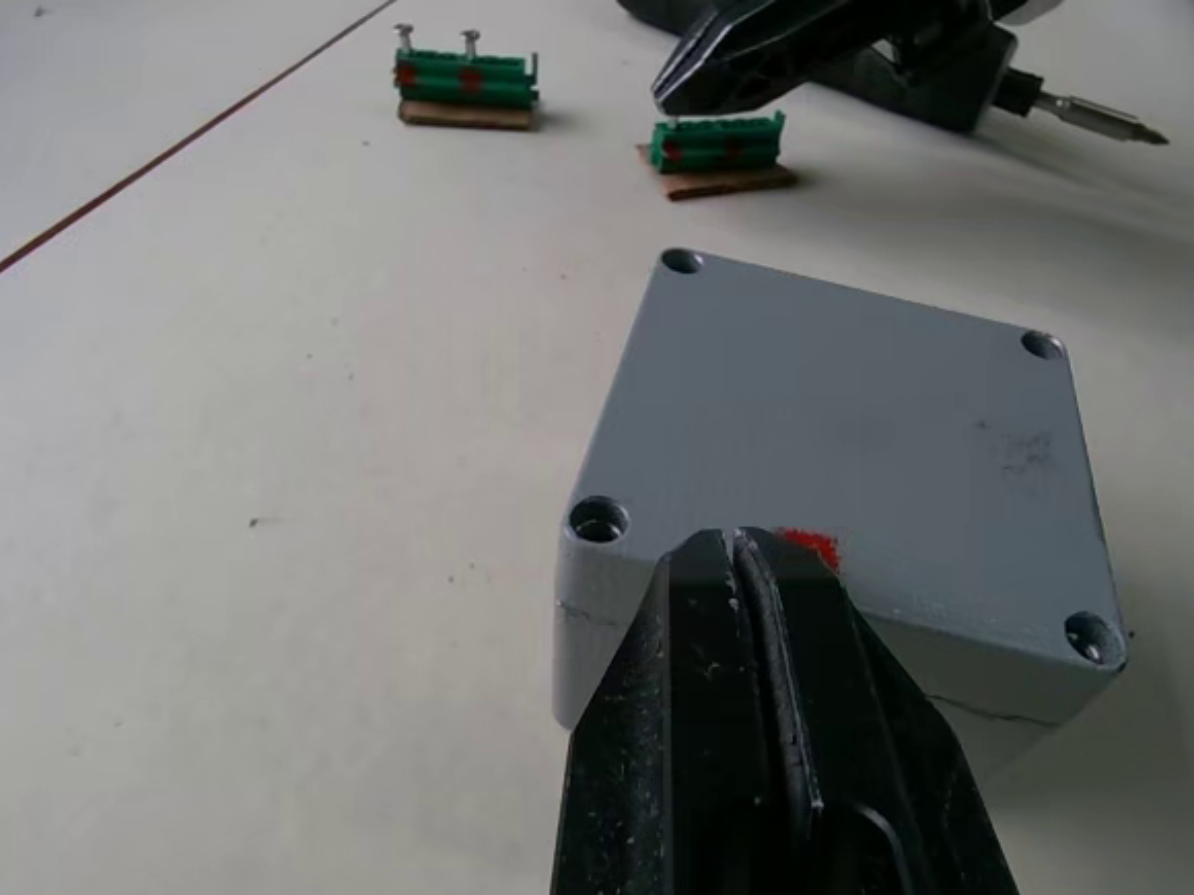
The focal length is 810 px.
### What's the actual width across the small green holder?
1.6 cm.

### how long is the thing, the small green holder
4.4 cm.

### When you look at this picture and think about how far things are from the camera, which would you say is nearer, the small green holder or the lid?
The lid.

